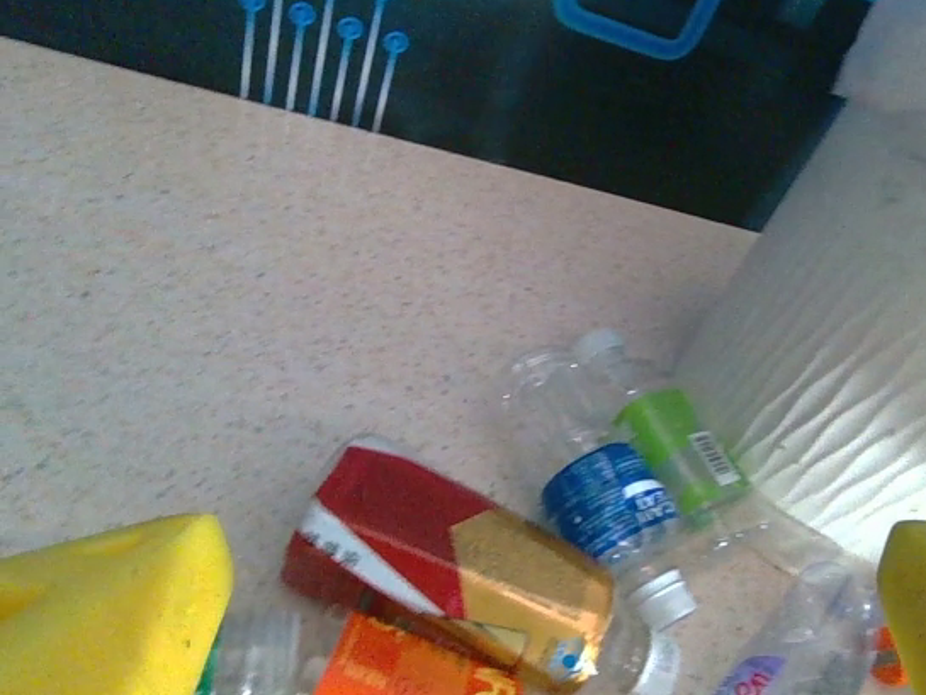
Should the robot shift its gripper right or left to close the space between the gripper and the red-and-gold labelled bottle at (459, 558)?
left

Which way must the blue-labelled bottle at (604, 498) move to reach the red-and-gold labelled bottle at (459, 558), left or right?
left

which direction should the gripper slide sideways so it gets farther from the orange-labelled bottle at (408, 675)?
right

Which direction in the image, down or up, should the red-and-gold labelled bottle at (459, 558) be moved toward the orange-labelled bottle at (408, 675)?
down

